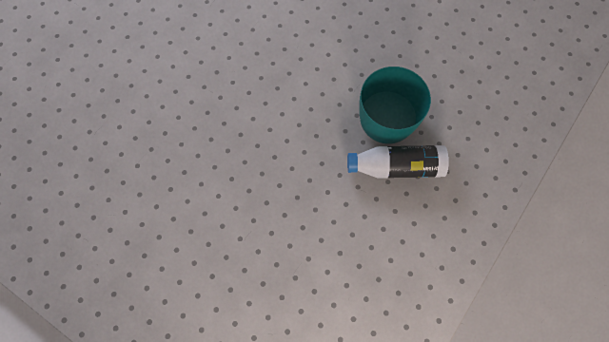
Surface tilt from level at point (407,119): 0°
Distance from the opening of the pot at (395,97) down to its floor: 6.8 cm
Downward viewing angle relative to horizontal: 72°
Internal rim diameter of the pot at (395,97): 10.2 cm
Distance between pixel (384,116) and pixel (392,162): 10.0 cm
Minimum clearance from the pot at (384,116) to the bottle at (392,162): 1.0 cm
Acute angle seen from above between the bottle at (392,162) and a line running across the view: 1°
